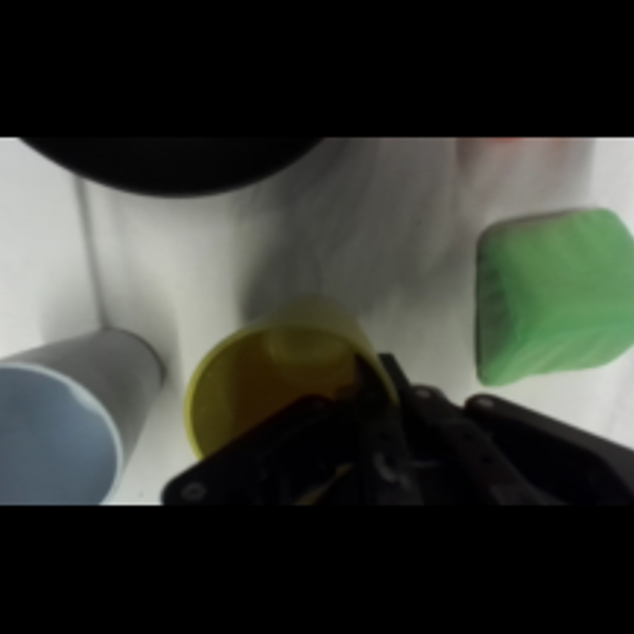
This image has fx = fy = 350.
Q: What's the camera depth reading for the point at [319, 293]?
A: 21.5cm
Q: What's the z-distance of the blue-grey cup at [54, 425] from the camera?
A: 19.9cm
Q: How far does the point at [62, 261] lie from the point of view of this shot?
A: 20.5cm
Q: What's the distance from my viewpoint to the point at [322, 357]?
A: 20.3cm
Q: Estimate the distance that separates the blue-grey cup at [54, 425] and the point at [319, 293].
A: 17.0cm
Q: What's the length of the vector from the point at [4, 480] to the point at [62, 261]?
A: 11.7cm
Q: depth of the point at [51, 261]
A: 20.4cm
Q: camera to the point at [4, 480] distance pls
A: 16.5cm
